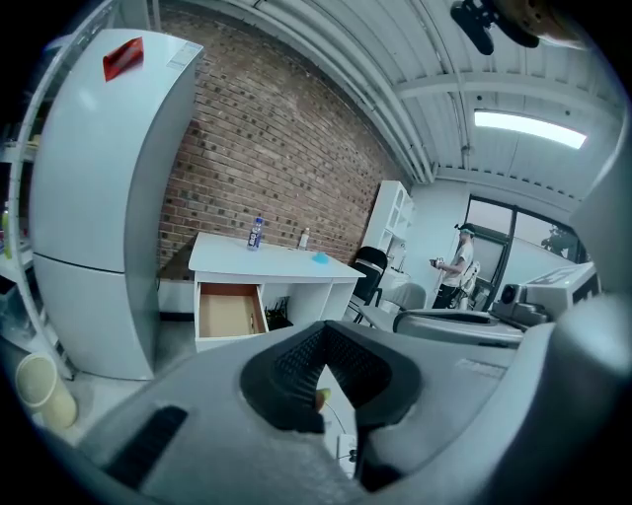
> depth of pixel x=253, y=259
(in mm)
744 mm
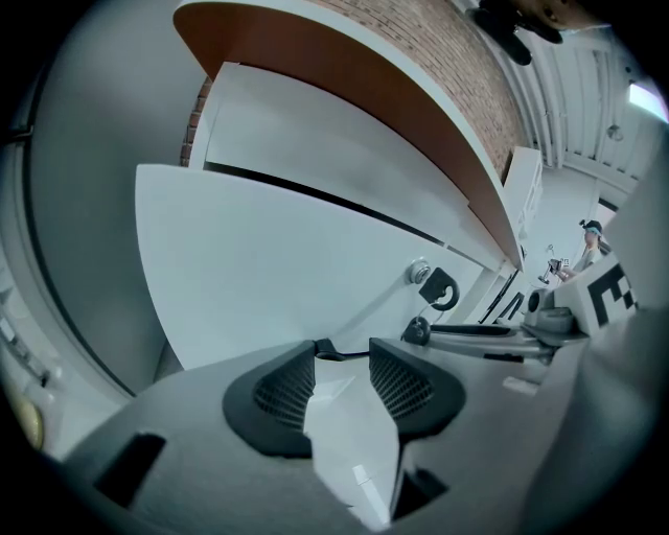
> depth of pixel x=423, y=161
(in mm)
136 mm
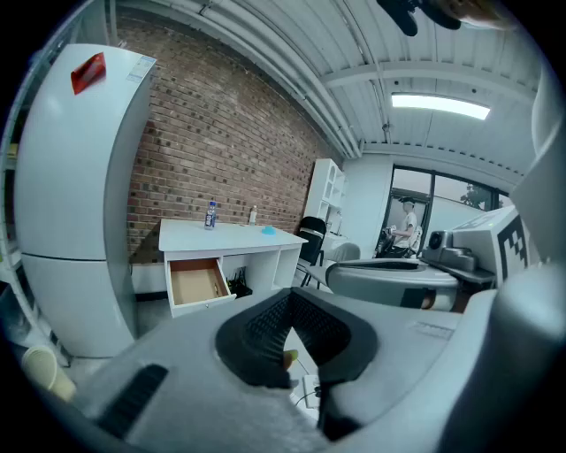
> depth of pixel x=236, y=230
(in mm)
1087 mm
